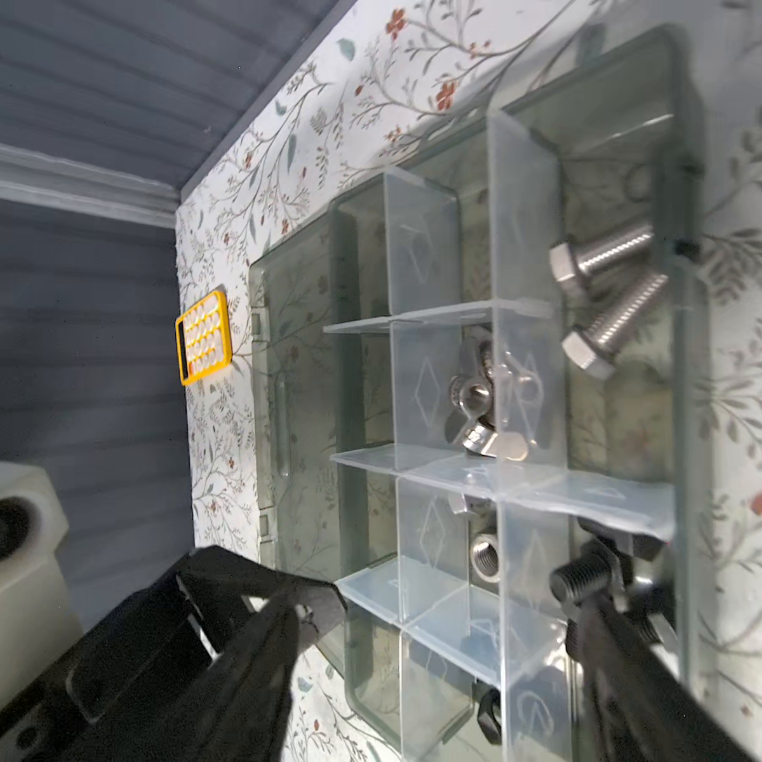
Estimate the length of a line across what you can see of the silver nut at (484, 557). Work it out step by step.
Physical span ≈ 2.5 cm
Endpoints: (483, 533), (485, 581)
Span in pixels = sqrt((485 - 483)^2 + (581 - 533)^2) = 48 px
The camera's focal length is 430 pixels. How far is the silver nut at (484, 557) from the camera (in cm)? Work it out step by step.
Depth = focal length * physical span / span in pixels = 430 * 2.5 / 48 = 22.4 cm
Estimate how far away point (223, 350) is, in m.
0.50
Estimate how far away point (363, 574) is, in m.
0.27
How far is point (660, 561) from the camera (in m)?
0.18
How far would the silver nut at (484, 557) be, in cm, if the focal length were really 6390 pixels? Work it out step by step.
Depth = focal length * physical span / span in pixels = 6390 * 2.5 / 48 = 332.8 cm
